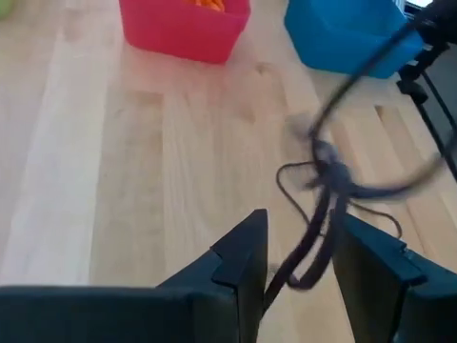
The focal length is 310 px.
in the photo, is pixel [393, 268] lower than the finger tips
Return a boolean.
True.
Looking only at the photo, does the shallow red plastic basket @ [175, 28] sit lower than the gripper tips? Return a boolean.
False.
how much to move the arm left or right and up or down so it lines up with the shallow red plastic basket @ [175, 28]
Approximately 4.2 inches to the left and 3.5 inches up.
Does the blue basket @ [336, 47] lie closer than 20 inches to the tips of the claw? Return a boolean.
true
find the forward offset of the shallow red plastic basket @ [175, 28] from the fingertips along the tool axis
9.4 inches more.
